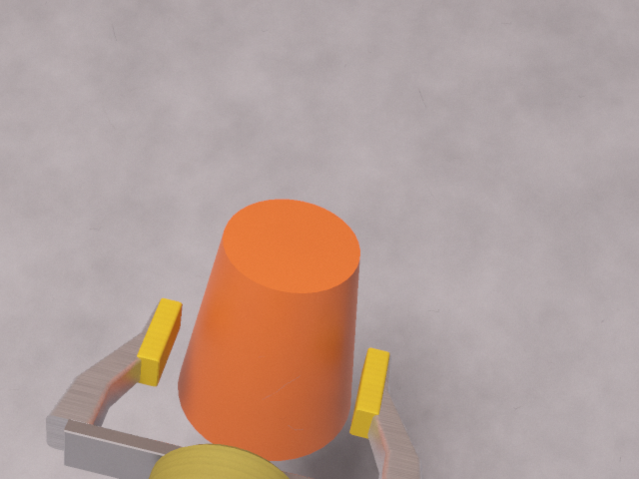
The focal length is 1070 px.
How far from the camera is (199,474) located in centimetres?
36.3

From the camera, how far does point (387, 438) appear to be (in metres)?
0.411

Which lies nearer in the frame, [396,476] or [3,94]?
[396,476]

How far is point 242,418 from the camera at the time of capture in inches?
17.63

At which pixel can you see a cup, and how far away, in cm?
[276,332], 42.0 cm

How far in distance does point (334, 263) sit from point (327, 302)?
0.055ft

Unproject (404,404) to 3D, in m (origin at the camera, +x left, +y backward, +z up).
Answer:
(-0.056, -0.698, -0.108)

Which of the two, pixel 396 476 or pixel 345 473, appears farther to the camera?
pixel 345 473

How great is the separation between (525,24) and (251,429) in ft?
1.593

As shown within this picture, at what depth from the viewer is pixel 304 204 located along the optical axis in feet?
1.475

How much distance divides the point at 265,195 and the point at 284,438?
337mm

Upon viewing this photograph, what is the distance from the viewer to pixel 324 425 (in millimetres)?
462

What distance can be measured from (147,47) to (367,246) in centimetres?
24.2

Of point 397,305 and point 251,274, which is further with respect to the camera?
point 397,305

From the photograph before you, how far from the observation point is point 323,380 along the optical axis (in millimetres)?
444

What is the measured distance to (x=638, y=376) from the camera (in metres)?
0.700

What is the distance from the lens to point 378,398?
425 millimetres

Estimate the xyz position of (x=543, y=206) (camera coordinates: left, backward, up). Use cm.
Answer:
(-15.9, -75.6, 2.4)
